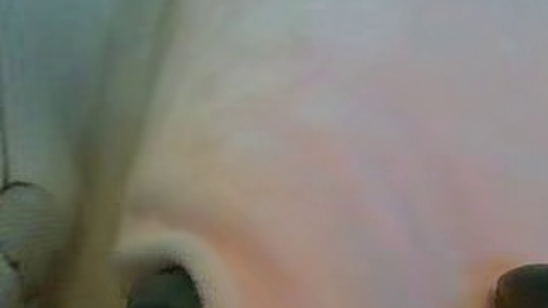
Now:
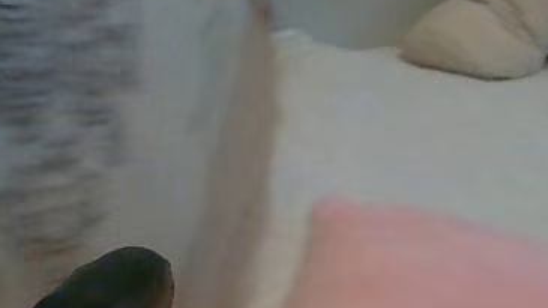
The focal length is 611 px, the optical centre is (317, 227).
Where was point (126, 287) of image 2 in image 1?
on the gripper
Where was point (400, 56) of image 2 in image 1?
out of view
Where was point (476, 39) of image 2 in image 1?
out of view
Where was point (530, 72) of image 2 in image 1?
out of view
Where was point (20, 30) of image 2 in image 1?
out of view
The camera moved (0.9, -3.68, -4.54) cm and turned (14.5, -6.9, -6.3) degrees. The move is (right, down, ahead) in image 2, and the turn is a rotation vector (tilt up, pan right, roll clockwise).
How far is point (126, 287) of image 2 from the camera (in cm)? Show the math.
Match in image 1: it moves with the camera, so can't triangulate
Depth ≈ 8.6 cm
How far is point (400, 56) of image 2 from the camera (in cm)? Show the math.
Match in image 1: out of view, so can't triangulate
Depth ≈ 100.2 cm
